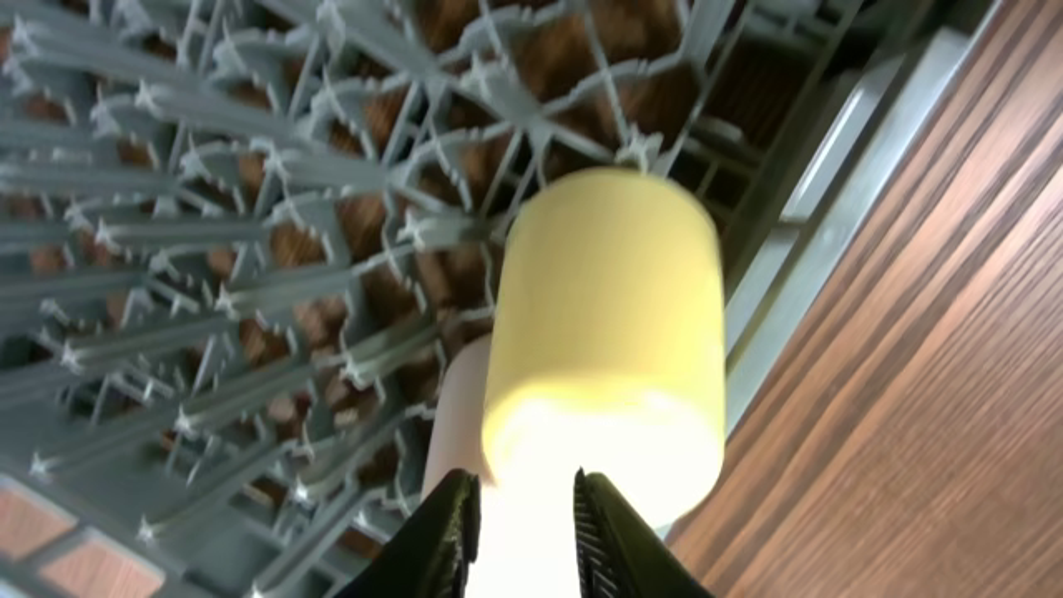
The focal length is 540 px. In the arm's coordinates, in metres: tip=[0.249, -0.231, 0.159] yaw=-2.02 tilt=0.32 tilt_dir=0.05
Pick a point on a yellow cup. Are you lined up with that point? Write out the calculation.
Yellow cup: pixel (603, 404)
Where the gripper would land: (553, 406)
Offset right in the picture ≈ 0.013 m
Offset up in the picture ≈ 0.003 m
Picture right, in the arm's axes = (cos(yaw), sin(yaw)) = (cos(-2.02), sin(-2.02)) = (-0.434, -0.901)
Picture up, in the arm's axes = (-sin(yaw), cos(yaw)) = (0.901, -0.434)
Move = offset right · picture right + offset up · picture up = 0.013 · (-0.434, -0.901) + 0.003 · (0.901, -0.434) = (-0.003, -0.013) m
Target = tip + move = (0.249, -0.231) + (-0.003, -0.013) = (0.246, -0.244) m
Length of the move = √((-0.003)² + (-0.013)²) = 0.013 m
Lined up (within 0.02 m)? 0.013 < 0.02, so yes
